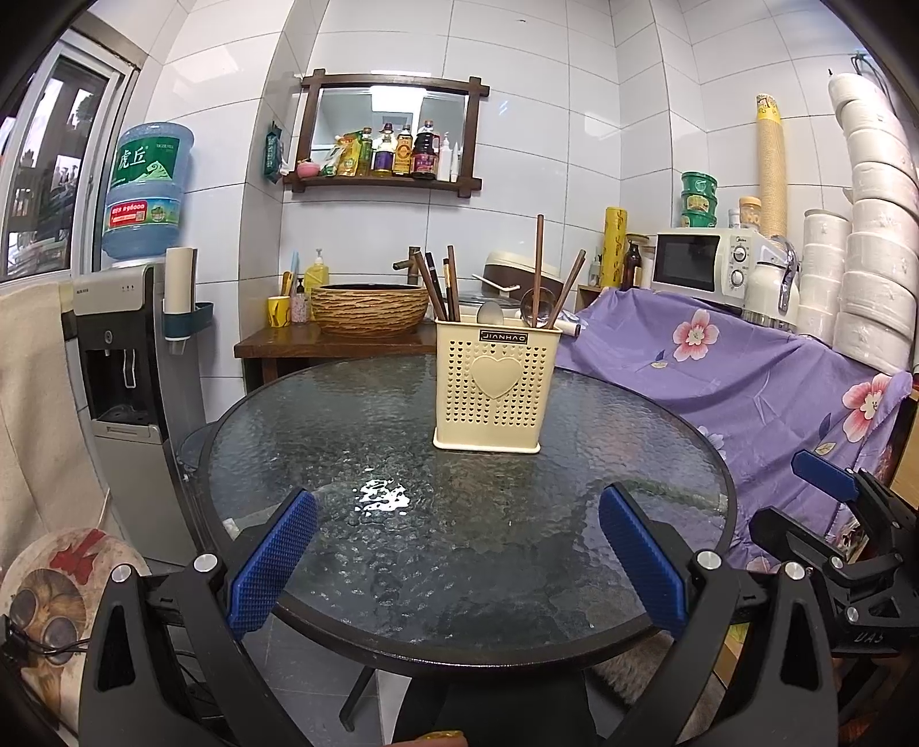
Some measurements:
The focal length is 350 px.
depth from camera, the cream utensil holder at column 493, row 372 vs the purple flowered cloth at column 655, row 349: closer
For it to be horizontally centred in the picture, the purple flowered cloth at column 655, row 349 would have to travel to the left.
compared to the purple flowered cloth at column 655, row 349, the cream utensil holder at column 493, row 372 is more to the left in this shot.
